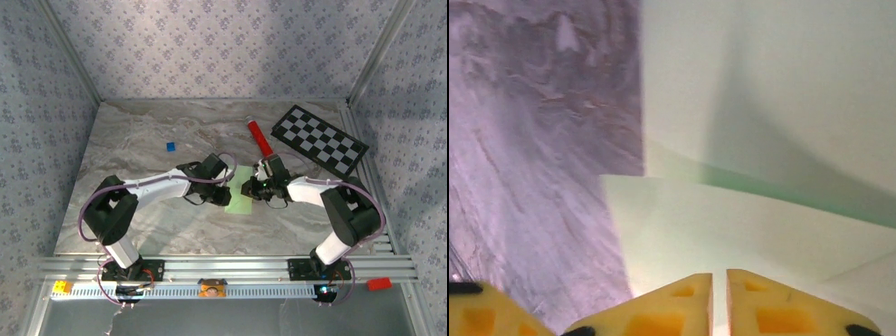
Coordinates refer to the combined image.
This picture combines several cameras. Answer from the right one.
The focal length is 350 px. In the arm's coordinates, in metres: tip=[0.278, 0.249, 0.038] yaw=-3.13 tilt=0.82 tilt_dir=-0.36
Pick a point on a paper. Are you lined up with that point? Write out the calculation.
Paper: at (806, 72)
Spot straight below the gripper: (771, 258)
Error right in the image ≈ 0.012 m
Error up in the image ≈ 0.055 m
Image right, in the arm's axes = (cos(yaw), sin(yaw)) = (cos(-3.13), sin(-3.13)) = (-1.000, -0.012)
Image up, in the arm's axes = (-sin(yaw), cos(yaw)) = (0.012, -1.000)
Move = error right · image right + error up · image up = 0.012 · (-1.000, -0.012) + 0.055 · (0.012, -1.000) = (-0.011, -0.055) m
Target = tip + move = (0.278, 0.249) + (-0.011, -0.055) = (0.267, 0.194) m
Distance to move = √((-0.011)² + (-0.055)²) = 0.056 m
Lined up (within 0.02 m)? 0.056 ≥ 0.02, so no
